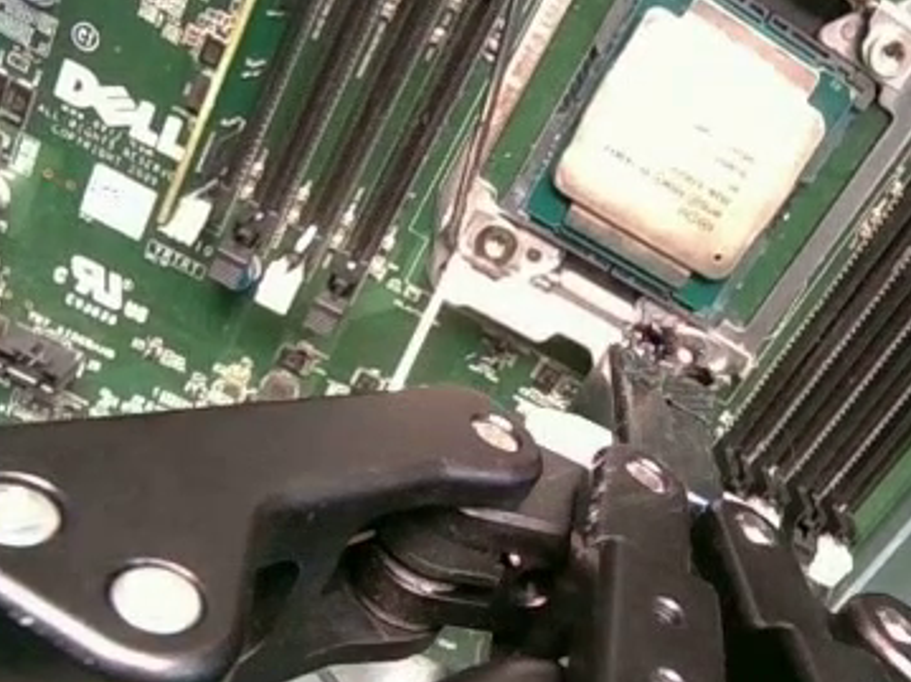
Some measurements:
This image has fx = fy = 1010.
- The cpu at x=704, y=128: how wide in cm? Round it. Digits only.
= 4
